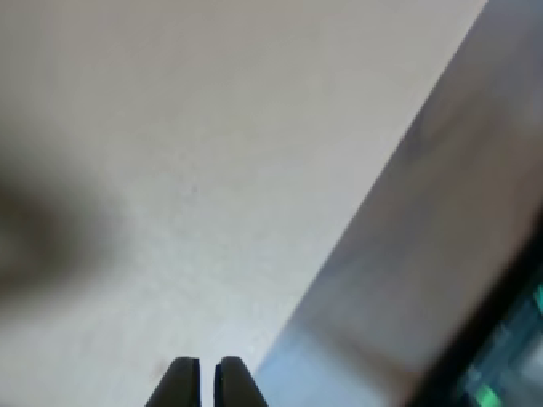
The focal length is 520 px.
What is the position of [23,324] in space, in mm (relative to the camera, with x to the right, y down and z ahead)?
(-103, 50, 205)

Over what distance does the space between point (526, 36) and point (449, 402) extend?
0.832 ft

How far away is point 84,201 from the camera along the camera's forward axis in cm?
20.8

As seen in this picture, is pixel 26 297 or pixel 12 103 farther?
pixel 26 297

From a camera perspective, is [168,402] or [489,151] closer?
[168,402]

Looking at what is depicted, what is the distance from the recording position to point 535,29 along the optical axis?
365 millimetres

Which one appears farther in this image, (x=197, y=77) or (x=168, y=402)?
(x=197, y=77)

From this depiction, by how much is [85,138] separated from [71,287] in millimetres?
64

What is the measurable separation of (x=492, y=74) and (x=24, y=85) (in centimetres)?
28.7

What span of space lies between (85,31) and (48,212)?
73 millimetres

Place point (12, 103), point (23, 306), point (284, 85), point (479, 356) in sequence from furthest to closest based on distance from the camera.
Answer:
point (479, 356) > point (284, 85) > point (23, 306) > point (12, 103)

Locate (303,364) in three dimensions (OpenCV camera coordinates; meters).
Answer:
(0.017, 0.094, 0.311)

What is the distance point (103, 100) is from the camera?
20.3 cm

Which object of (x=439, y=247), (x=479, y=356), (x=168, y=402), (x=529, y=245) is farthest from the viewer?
(x=529, y=245)

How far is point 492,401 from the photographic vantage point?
41.5 centimetres

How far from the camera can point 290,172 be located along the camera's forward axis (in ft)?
0.885

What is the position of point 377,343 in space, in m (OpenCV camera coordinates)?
(0.066, 0.090, 0.348)

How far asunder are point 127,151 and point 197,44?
0.056m

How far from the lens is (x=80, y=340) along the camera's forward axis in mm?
222

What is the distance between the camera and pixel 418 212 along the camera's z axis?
0.339m

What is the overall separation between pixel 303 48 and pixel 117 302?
14.9 centimetres

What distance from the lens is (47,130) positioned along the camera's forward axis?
0.192 metres

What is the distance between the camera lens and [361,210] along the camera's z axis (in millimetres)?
308
